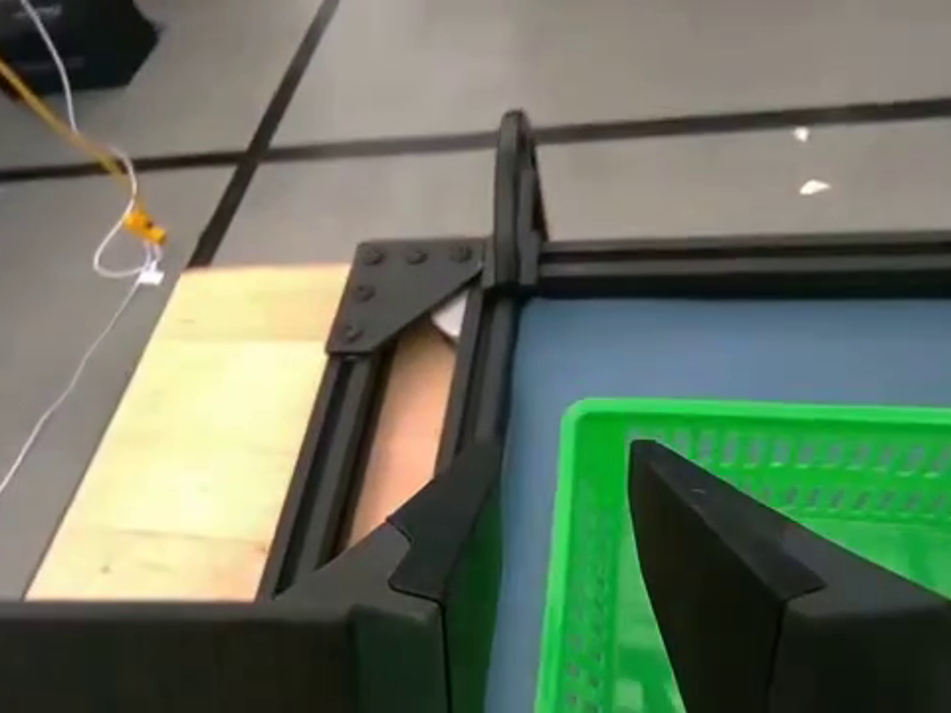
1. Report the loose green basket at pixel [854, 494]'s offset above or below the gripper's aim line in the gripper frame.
55 mm down.
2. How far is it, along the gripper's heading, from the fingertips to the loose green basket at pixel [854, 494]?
Around 82 mm.
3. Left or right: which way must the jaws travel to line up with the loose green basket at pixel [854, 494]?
Right.
